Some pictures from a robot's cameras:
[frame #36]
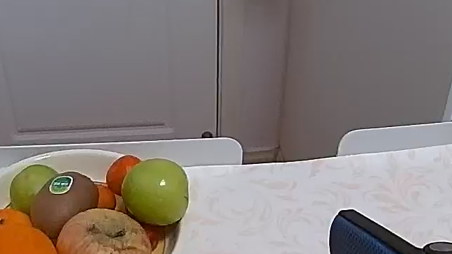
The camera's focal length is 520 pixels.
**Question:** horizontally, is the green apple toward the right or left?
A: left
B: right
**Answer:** A: left

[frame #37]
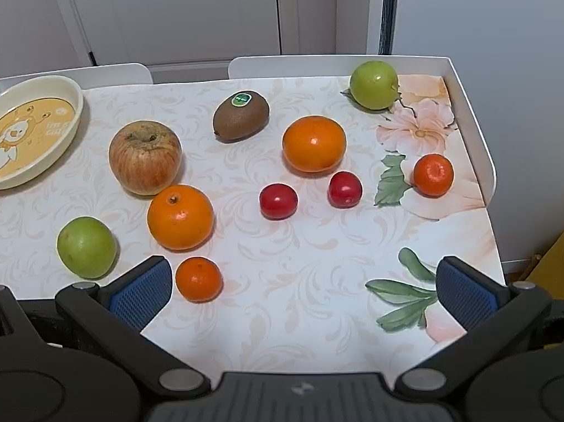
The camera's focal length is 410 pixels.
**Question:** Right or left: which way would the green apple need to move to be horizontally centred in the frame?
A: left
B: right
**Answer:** B: right

